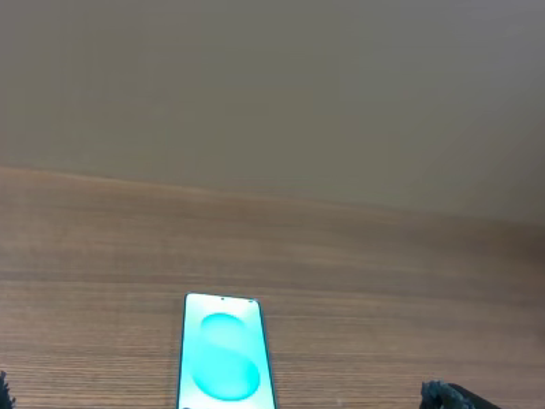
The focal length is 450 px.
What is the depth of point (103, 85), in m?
0.531
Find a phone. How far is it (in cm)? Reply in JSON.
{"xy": [227, 401], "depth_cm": 30.8}
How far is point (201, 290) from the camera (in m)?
0.419
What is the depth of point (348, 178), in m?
0.647
